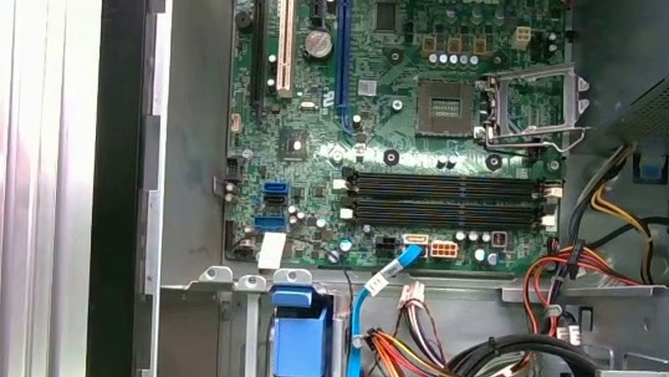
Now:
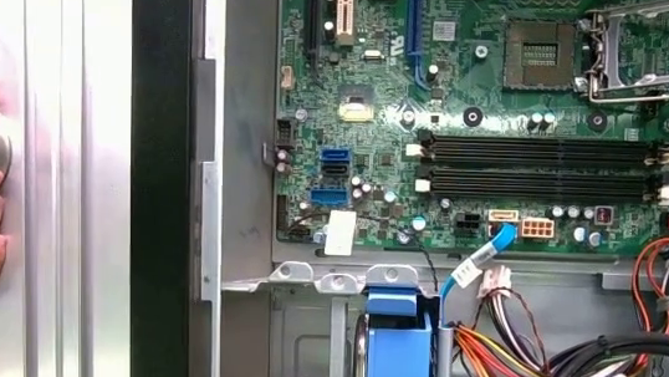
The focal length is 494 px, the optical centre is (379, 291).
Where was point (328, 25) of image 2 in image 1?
[270, 81]
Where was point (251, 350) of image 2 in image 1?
[199, 351]
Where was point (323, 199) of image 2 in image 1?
[265, 225]
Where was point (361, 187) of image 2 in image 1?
[296, 214]
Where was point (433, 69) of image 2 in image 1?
[356, 118]
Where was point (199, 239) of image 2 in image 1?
[144, 247]
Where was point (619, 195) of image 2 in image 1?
[511, 223]
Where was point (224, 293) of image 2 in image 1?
[163, 289]
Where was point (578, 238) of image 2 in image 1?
[479, 258]
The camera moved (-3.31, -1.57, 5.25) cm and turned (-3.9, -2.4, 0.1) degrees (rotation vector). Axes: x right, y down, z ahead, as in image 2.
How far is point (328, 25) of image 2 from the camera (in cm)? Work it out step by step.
Same point in image 1: (270, 81)
Lens distortion: small
Without the rotation = (270, 81) rotated by (3.9, 2.4, -0.1) degrees = (288, 42)
Shift in x = 288 - 328 = -40 px
Pixels from centre = 288 - 379 = -91 px
Depth = (focal length × move right - pixels from centre × move ahead) / shift = (494 × (-3.31) - (-91) × 5.25) / (-40) = (-1635.14 - (-477.75)) / (-40) = -1157.39 / (-40) = 28.9 cm
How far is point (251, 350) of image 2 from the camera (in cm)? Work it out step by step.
Same point in image 1: (199, 351)
Lens distortion: small
Without the rotation = (199, 351) rotated by (3.9, 2.4, -0.1) degrees = (223, 317)
Shift in y = 317 - 350 = -33 px
Pixels from centre = 317 - 291 = 26 px
Depth = (focal length × move down - pixels from centre × move ahead) / shift = (494 × (-1.57) - 26 × 5.25) / (-33) = (-775.58 - 136.5) / (-33) = -912.08 / (-33) = 27.6 cm
